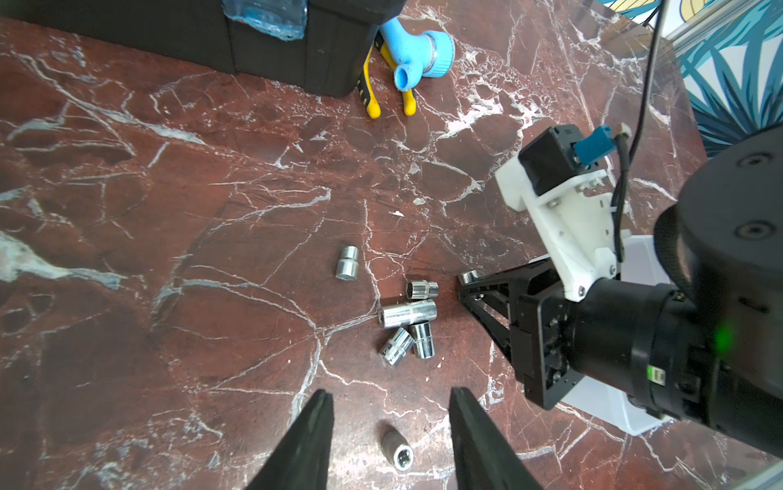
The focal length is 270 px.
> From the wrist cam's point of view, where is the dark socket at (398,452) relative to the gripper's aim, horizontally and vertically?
right by 0.6 centimeters and down by 12.0 centimeters
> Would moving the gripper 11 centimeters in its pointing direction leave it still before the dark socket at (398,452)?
no
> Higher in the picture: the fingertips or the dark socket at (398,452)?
the fingertips
